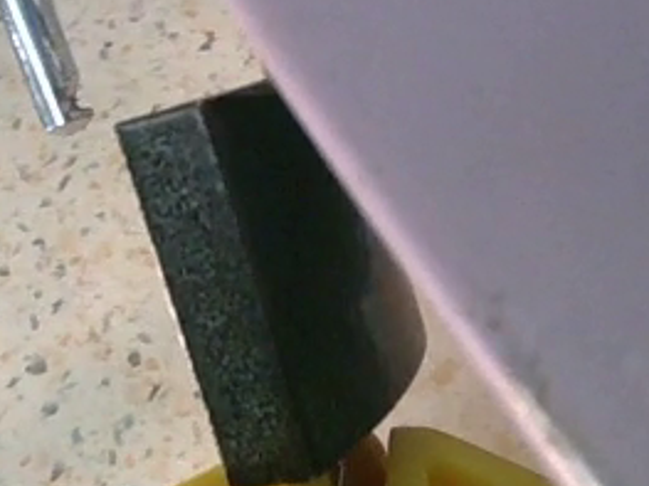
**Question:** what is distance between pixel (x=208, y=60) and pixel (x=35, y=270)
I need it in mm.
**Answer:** Around 46mm.

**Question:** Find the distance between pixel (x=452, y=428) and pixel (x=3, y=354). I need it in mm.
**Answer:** Around 82mm.

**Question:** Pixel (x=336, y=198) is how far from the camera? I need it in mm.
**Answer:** Around 83mm.

